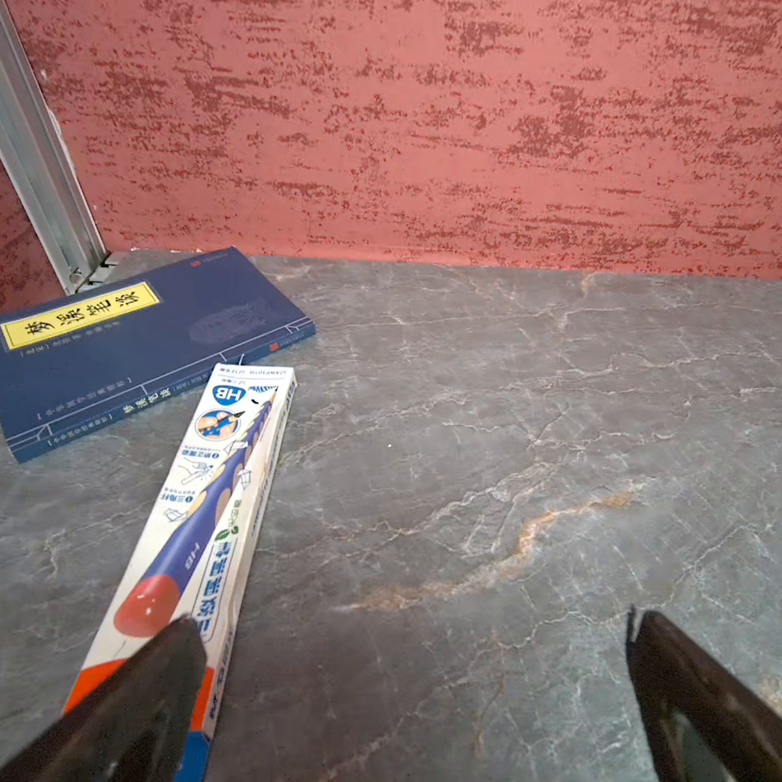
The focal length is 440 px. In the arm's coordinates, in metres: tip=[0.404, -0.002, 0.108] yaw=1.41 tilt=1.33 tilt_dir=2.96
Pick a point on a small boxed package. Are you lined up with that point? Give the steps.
Small boxed package: pixel (188, 568)
Where the gripper would land if lowered vertically: (395, 756)
Offset right in the image ≈ -0.091 m
Offset up in the image ≈ 0.055 m
Image right, in the arm's axes = (cos(yaw), sin(yaw)) = (cos(1.41), sin(1.41)) = (0.160, 0.987)
Image up, in the arm's axes = (-sin(yaw), cos(yaw)) = (-0.987, 0.160)
Move = offset right · image right + offset up · image up = -0.091 · (0.160, 0.987) + 0.055 · (-0.987, 0.160) = (-0.069, -0.081) m
Goal = tip + move = (0.404, -0.002) + (-0.069, -0.081) = (0.335, -0.083) m
Distance to move = √((-0.069)² + (-0.081)²) = 0.106 m
Lined up (within 0.02 m)? 0.106 ≥ 0.02, so no
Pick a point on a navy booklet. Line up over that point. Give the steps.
Navy booklet: pixel (83, 360)
Where the gripper would land if lowered vertically: (395, 756)
Offset right in the image ≈ -0.204 m
Offset up in the image ≈ 0.182 m
Image right, in the arm's axes = (cos(yaw), sin(yaw)) = (cos(1.41), sin(1.41)) = (0.160, 0.987)
Image up, in the arm's axes = (-sin(yaw), cos(yaw)) = (-0.987, 0.160)
Move = offset right · image right + offset up · image up = -0.204 · (0.160, 0.987) + 0.182 · (-0.987, 0.160) = (-0.212, -0.172) m
Goal = tip + move = (0.404, -0.002) + (-0.212, -0.172) = (0.192, -0.174) m
Distance to move = √((-0.212)² + (-0.172)²) = 0.273 m
Lined up before the move (within 0.02 m)? 0.273 ≥ 0.02, so no
